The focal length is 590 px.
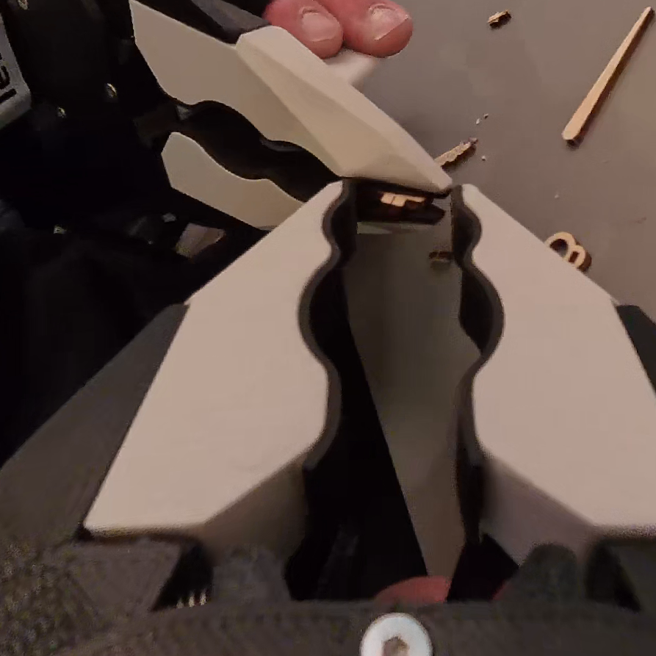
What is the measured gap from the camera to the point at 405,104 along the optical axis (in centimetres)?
29.1

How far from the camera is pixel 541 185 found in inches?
7.80

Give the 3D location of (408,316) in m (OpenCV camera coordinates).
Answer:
(0.034, -0.007, 0.235)

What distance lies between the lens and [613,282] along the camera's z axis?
16.5 centimetres

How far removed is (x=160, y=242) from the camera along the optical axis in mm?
413

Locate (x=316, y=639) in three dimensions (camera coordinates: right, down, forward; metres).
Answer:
(0.000, 0.026, 0.055)

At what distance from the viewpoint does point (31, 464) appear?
0.253 feet

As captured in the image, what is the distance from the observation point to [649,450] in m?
0.069

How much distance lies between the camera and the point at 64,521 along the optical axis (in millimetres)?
71

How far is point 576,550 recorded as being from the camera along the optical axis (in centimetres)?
6.5

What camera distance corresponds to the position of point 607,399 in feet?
0.249
